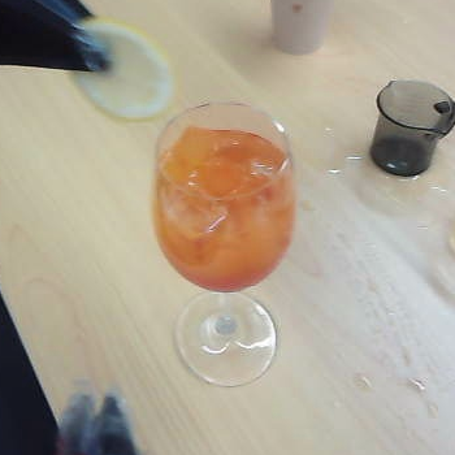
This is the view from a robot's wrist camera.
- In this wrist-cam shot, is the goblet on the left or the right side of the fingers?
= right
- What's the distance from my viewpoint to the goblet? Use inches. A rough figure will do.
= 11
